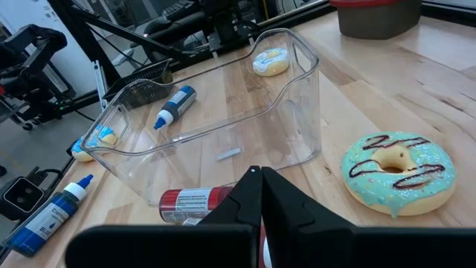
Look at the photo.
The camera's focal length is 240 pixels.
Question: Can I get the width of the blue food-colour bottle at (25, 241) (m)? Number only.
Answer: 0.033

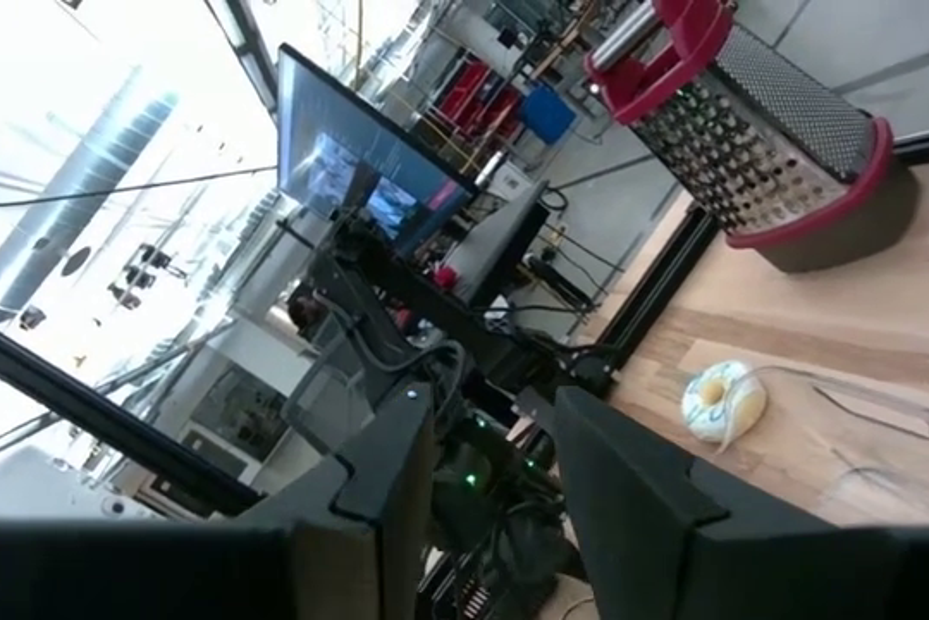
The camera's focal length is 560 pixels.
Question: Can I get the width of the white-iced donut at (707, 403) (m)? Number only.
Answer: 0.076

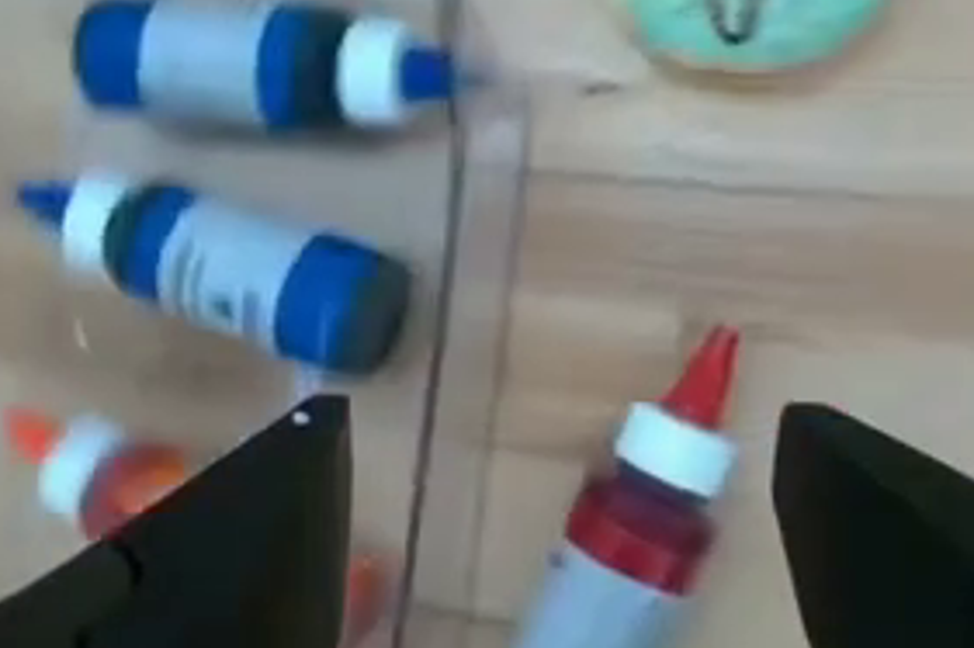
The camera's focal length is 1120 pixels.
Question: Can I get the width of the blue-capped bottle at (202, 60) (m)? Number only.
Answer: 0.034

